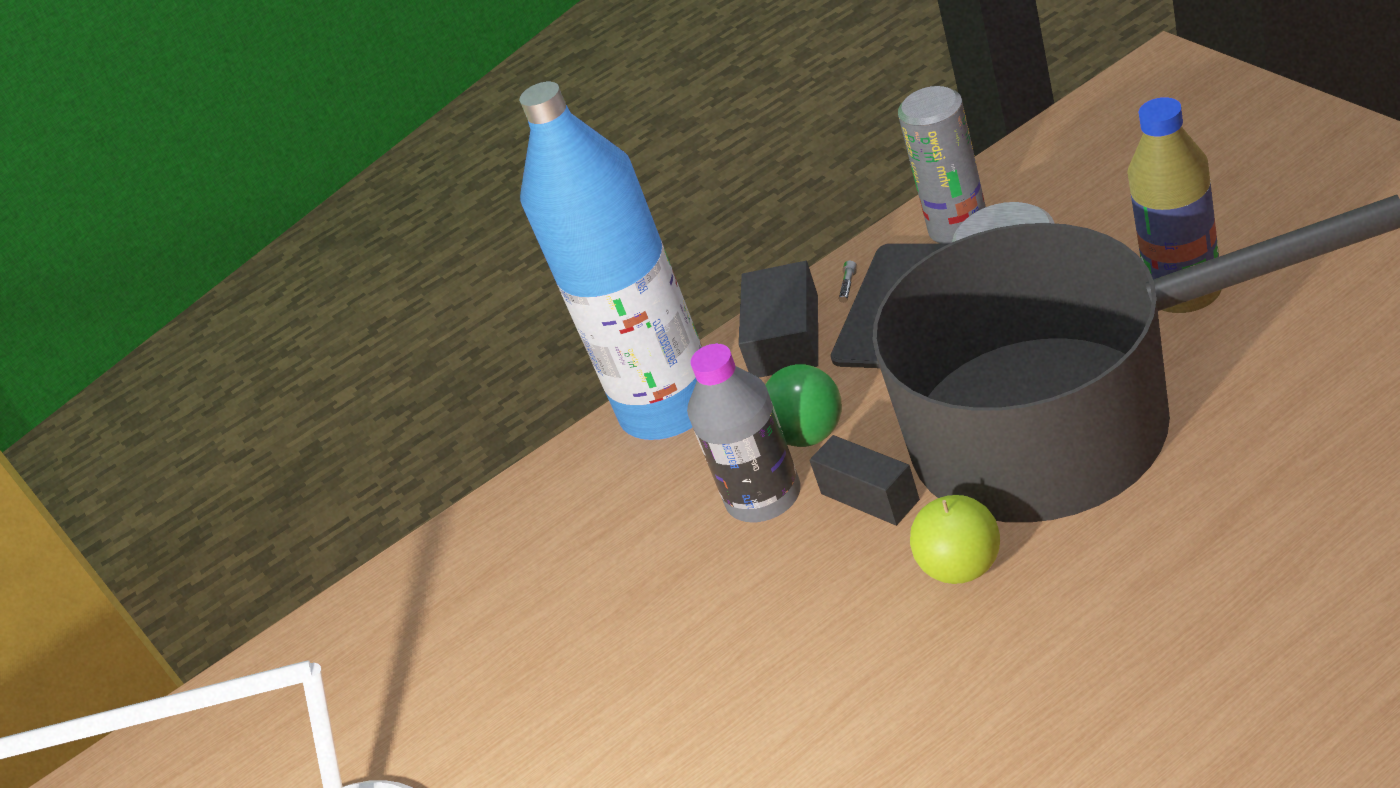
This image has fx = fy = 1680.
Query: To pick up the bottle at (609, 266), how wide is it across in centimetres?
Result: 8
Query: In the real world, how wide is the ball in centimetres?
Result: 5
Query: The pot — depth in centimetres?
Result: 132
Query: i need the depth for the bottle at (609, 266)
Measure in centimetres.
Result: 126
